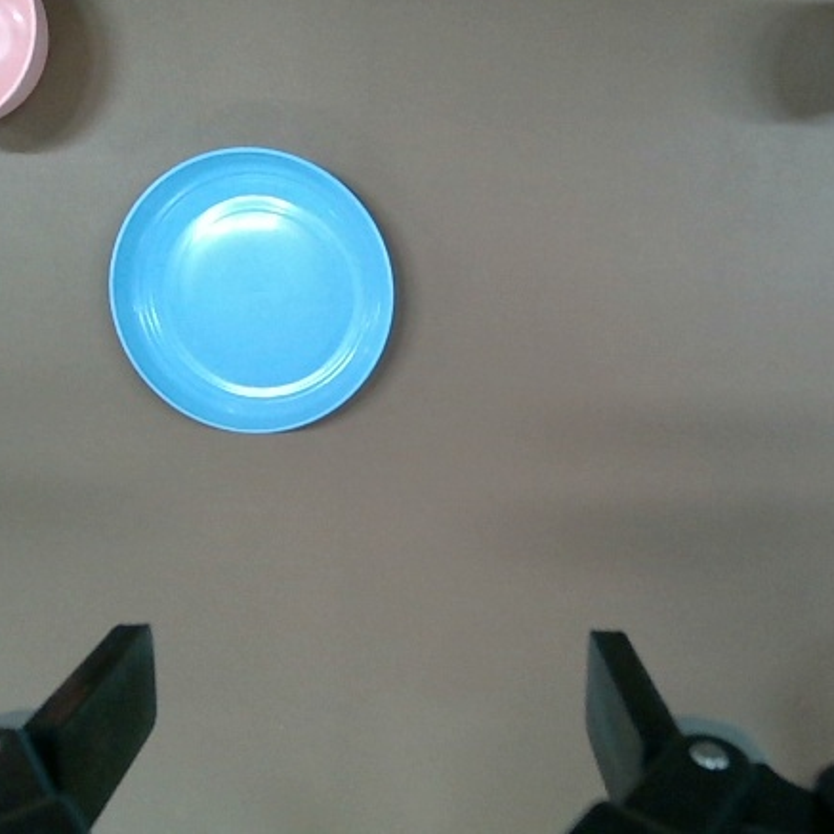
the blue plate camera range (centimeters) ... 53.5
the blue plate real width (centimeters) ... 20.0
